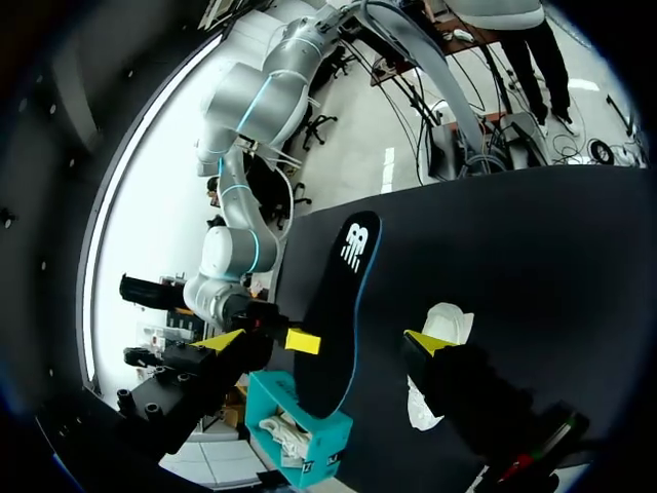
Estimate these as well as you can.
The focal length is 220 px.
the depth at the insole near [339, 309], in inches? Its depth is about 9.2 in.
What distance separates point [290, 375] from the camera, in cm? Around 75.4 cm.
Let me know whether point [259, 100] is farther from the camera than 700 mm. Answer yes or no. no
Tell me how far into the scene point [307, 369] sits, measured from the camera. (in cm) Depth: 23.6 cm.
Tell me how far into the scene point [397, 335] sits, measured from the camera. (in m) The depth is 0.494 m.
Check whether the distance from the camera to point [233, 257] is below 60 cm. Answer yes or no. yes
